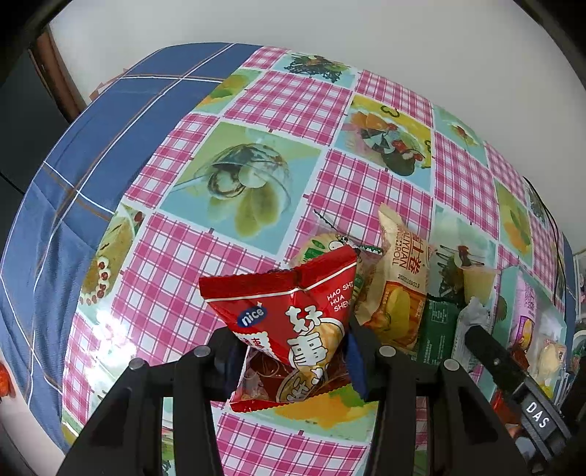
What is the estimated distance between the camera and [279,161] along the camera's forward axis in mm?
192

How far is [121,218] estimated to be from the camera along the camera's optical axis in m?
0.164

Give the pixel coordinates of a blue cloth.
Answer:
(73, 165)

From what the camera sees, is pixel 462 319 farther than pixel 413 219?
No

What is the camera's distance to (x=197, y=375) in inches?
2.45

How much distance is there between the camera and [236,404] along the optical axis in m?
0.090

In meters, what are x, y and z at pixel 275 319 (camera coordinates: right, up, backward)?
(-0.006, -0.026, -0.082)

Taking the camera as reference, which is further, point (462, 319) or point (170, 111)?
point (170, 111)

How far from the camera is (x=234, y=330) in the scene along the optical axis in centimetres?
8.1

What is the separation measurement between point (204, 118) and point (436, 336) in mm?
302

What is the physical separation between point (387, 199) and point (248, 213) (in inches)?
4.91

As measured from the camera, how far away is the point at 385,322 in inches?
5.01

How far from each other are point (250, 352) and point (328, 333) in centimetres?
3.7

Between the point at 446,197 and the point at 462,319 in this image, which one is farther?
the point at 446,197

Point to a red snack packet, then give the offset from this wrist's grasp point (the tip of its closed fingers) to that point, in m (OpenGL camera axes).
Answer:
[293,319], offset (0.001, 0.009, 0.048)

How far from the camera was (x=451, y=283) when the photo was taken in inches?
6.90

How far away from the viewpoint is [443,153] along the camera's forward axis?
0.715 ft

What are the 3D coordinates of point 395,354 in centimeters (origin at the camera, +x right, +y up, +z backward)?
(4.0, -4.0, -7.4)

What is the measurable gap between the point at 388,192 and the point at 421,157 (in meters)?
0.080

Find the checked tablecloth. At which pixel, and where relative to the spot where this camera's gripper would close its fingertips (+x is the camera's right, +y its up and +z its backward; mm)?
[359,183], offset (62, 97, -62)
